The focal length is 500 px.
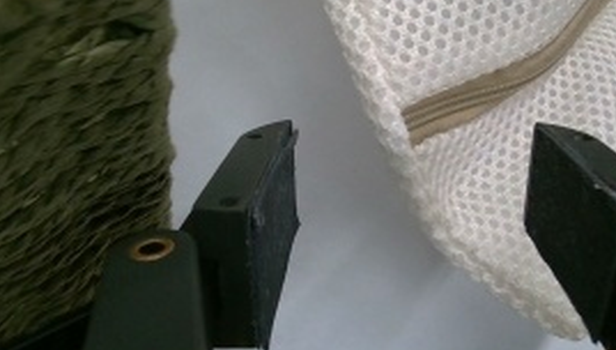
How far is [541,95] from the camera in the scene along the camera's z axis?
0.15 m

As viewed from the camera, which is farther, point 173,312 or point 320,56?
point 320,56

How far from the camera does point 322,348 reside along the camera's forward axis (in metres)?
0.16

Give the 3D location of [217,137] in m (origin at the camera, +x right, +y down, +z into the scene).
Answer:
(-0.032, -0.014, 0.182)

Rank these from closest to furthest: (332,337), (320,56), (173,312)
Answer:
(173,312) → (332,337) → (320,56)

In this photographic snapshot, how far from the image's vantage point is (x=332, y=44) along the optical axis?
0.21 meters

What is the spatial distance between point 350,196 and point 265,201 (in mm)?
103

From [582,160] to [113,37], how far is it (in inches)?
3.02

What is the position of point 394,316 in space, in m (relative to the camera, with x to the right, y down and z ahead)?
(0.030, 0.048, 0.168)

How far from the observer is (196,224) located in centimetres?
7.7

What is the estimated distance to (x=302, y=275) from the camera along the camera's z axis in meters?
0.17

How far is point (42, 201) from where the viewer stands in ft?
0.31

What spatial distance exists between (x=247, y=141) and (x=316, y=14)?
13.0 centimetres

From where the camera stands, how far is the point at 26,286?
0.383ft

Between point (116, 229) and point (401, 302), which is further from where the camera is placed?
point (401, 302)

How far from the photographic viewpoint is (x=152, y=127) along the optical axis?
0.10 meters

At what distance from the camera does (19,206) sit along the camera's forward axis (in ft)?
0.29

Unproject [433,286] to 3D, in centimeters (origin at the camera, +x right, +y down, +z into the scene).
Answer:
(4.5, 4.0, 17.5)

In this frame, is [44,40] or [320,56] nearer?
[44,40]

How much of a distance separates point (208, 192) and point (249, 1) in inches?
5.82

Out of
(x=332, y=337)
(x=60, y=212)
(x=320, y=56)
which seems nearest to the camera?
(x=60, y=212)

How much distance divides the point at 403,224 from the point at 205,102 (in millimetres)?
85

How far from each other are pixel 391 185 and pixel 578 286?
11.0cm
